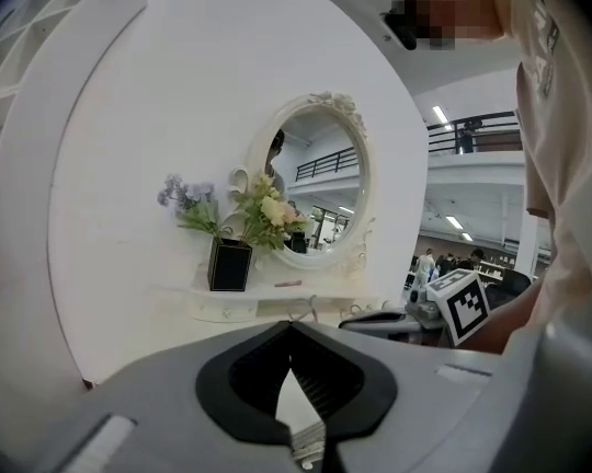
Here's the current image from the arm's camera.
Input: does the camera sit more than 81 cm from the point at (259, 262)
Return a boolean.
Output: False
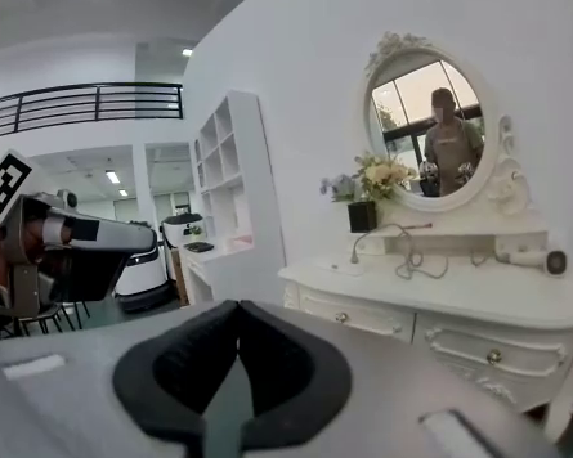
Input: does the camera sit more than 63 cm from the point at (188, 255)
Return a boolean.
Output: True
